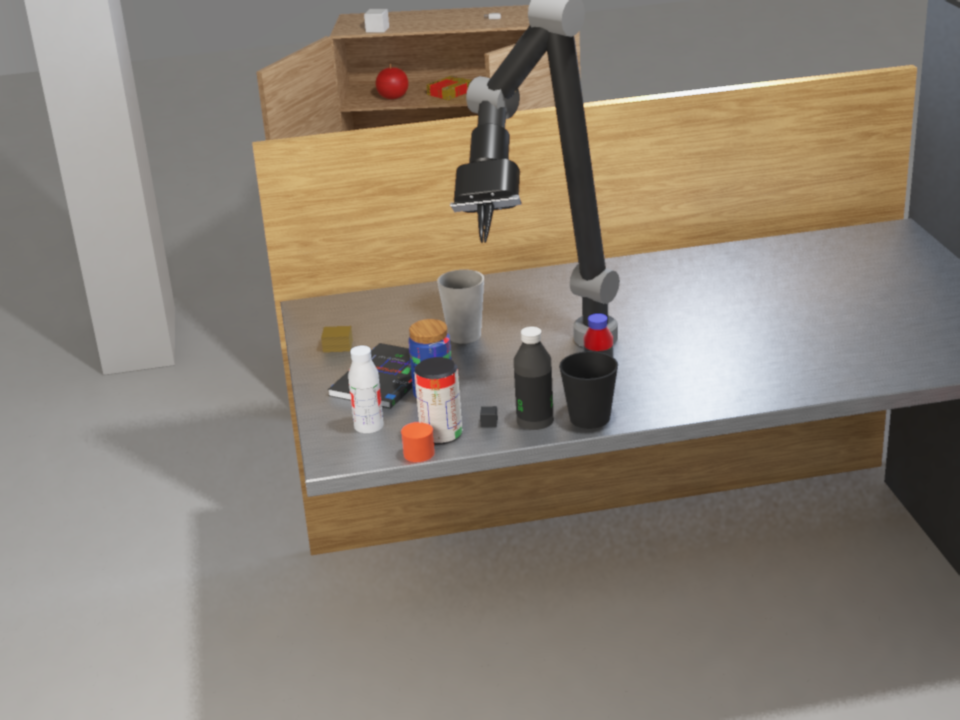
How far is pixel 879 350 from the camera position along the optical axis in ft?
7.87

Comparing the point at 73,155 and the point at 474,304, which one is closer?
the point at 474,304

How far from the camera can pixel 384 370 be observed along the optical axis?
2.41 metres

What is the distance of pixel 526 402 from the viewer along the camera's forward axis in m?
2.22

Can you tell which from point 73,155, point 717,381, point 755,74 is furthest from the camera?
point 755,74

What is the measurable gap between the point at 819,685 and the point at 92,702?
135.5 cm

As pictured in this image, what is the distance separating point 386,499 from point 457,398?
2.897 feet

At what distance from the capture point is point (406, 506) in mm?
3051

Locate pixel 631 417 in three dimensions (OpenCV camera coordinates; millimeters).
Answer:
(239, 91, 2255)

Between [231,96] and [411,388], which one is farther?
[231,96]

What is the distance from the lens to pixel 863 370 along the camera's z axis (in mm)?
2342

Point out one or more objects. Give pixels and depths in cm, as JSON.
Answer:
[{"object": "bottle", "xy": [533, 382], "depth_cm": 219.8}]

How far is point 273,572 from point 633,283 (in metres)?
0.99

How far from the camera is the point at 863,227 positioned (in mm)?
2841

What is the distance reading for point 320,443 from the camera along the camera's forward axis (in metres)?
2.24

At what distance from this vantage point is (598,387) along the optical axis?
7.172ft

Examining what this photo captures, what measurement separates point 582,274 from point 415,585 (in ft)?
2.85

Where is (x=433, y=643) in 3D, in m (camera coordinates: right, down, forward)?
(-0.091, 0.552, 2.787)
